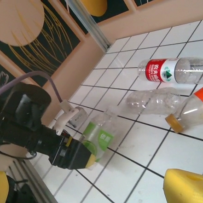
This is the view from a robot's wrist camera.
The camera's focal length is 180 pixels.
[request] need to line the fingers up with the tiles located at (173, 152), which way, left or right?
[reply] Right.
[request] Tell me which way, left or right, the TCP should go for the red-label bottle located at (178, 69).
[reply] Right.
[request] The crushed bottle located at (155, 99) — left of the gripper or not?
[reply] No.
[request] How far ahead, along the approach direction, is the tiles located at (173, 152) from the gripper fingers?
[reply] 227 millimeters.
